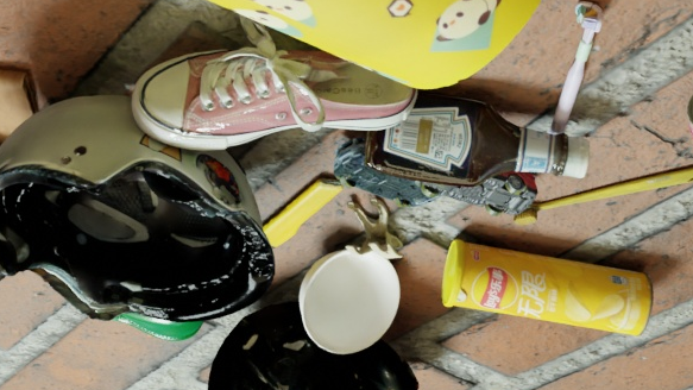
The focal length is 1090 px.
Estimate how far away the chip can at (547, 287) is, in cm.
115.2
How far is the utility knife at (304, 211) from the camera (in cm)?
113.1
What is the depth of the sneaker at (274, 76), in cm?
90.0
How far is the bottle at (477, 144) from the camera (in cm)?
96.4
